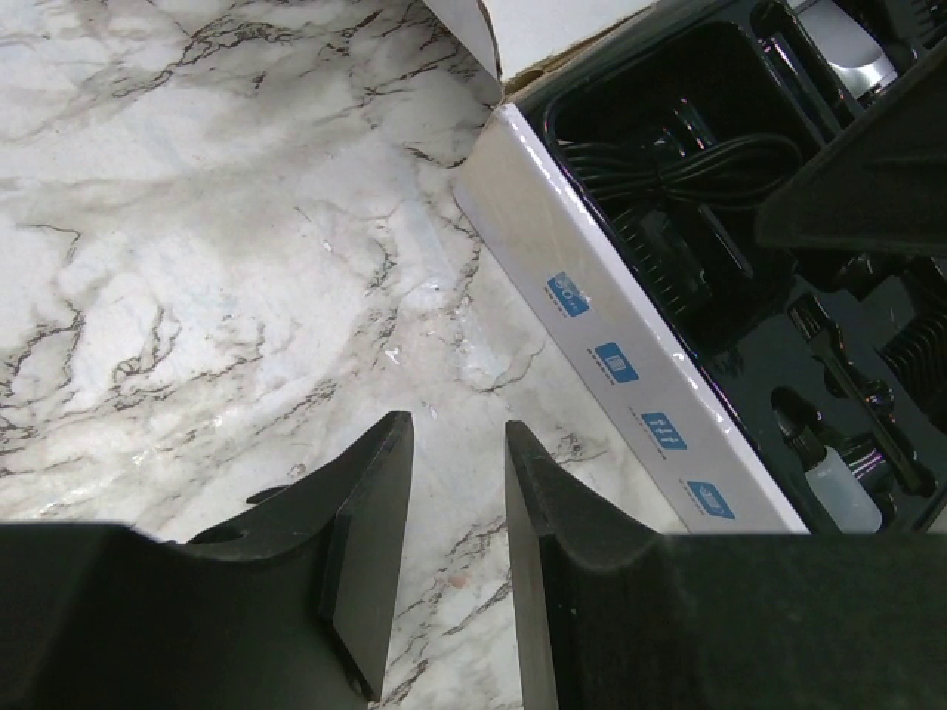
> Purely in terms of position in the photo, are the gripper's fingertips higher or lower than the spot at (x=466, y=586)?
Higher.
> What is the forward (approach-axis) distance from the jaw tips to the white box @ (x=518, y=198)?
8.4 centimeters forward.
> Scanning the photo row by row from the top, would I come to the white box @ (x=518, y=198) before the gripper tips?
Yes.
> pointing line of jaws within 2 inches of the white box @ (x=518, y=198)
Yes
